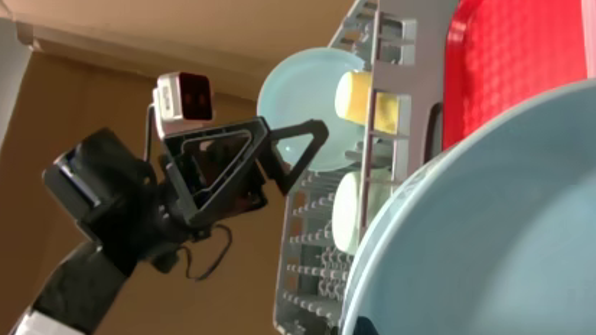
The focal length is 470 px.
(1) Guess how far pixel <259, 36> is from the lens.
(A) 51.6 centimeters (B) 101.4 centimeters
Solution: (B) 101.4 centimeters
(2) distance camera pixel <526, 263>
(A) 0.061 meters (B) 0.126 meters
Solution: (B) 0.126 meters
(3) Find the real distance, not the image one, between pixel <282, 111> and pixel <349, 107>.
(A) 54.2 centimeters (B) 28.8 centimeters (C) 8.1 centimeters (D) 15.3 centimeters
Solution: (D) 15.3 centimeters
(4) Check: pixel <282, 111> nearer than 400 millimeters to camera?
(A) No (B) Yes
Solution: (A) No
